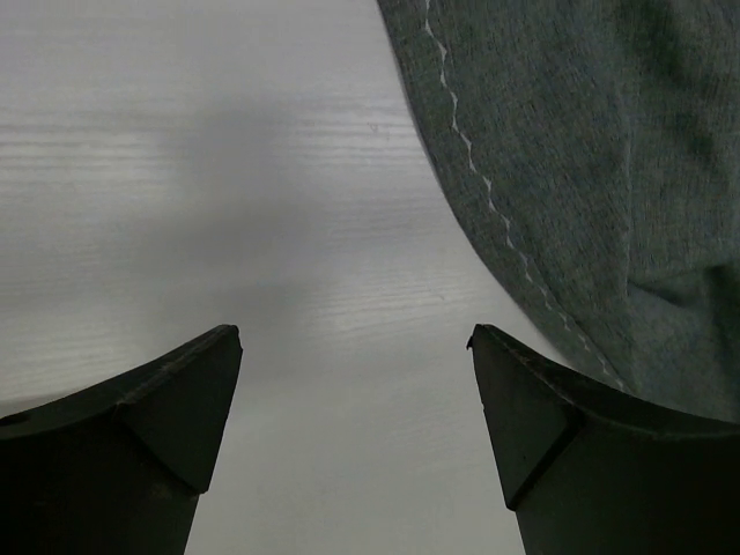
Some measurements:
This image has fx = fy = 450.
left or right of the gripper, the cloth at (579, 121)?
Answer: I'd say right.
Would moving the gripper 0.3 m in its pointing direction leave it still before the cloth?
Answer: Nope.
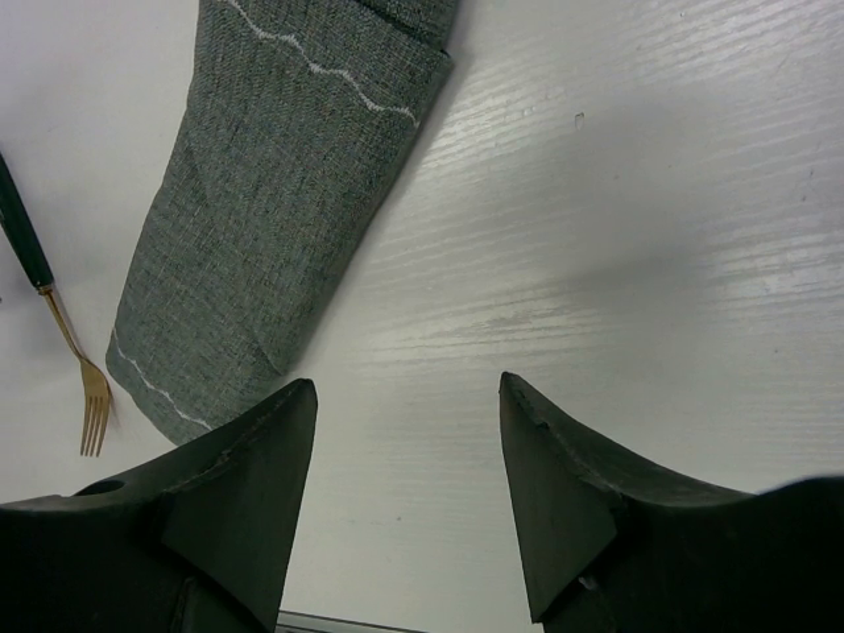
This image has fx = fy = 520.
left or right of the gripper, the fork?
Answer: I'd say left.
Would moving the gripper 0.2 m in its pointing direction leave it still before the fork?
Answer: Nope.
